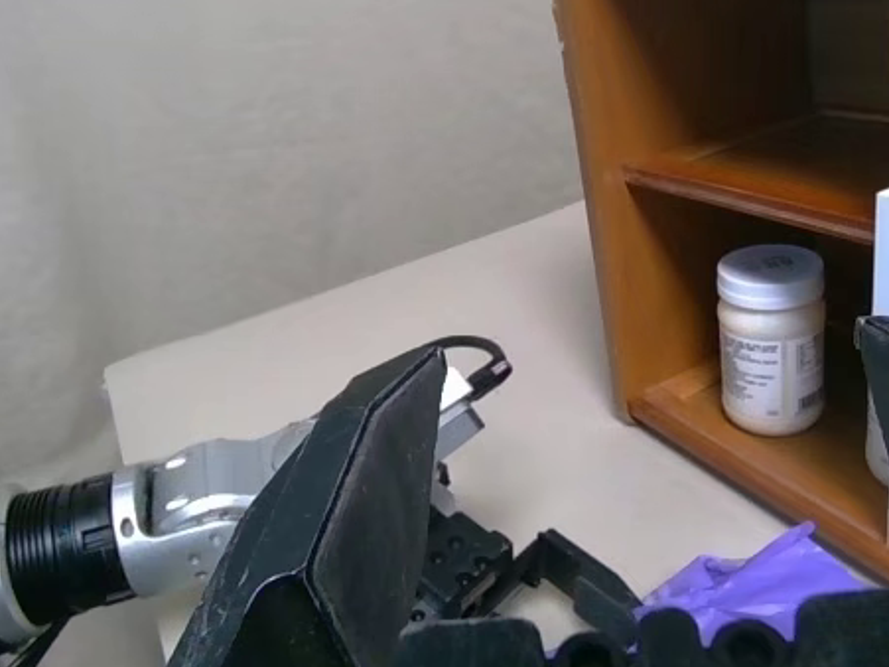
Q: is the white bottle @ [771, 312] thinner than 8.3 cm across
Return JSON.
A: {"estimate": true}
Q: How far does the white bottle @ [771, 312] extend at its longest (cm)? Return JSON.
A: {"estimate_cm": 11.1}
